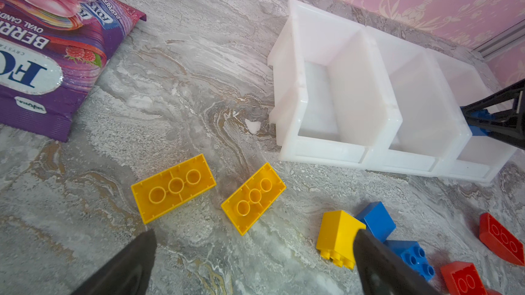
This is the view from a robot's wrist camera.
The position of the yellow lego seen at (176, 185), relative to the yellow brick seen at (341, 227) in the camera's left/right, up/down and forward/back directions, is 15.9 cm to the left, 4.6 cm up and 2.2 cm back.
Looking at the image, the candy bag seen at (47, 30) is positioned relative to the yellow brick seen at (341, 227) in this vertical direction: up.
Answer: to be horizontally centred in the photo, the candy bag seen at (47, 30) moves right.
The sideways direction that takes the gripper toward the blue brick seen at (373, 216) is right.
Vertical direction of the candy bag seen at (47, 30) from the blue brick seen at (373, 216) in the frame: up
